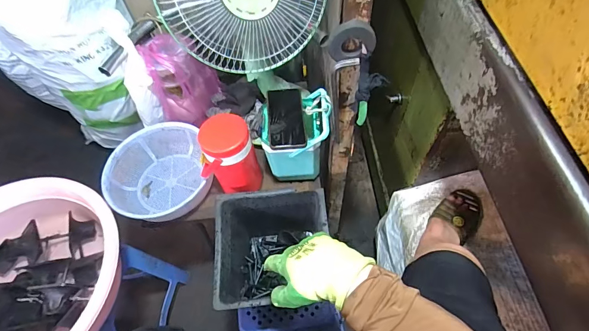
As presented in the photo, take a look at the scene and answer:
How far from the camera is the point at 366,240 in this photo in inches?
48.82

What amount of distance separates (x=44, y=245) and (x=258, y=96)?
59.9 cm

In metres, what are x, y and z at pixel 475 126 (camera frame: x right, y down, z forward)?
(0.297, -0.064, 0.561)

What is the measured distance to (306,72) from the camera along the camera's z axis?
104.4cm

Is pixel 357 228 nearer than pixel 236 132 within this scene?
No

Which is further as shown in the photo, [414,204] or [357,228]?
[357,228]

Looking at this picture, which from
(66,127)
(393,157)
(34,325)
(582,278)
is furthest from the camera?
(66,127)

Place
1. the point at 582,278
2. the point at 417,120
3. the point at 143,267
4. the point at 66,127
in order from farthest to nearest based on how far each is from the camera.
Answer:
1. the point at 66,127
2. the point at 143,267
3. the point at 417,120
4. the point at 582,278

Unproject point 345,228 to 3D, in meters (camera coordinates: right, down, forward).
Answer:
(0.193, 0.235, 1.281)

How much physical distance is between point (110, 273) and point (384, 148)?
855 millimetres

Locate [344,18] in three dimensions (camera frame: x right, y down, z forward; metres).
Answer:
(0.071, -0.211, 0.492)

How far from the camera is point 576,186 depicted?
382 millimetres

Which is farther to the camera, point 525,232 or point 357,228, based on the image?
point 357,228

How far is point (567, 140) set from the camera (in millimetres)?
404

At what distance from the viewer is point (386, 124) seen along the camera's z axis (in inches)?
42.61

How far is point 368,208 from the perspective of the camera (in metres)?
1.271

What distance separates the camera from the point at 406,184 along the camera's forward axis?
96.8cm

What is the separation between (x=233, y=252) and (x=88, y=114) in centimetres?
80.9

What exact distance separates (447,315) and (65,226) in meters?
0.813

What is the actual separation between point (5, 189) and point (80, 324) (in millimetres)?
376

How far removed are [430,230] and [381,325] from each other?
1.706 ft

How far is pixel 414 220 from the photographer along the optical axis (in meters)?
0.892

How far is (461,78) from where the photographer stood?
591 mm
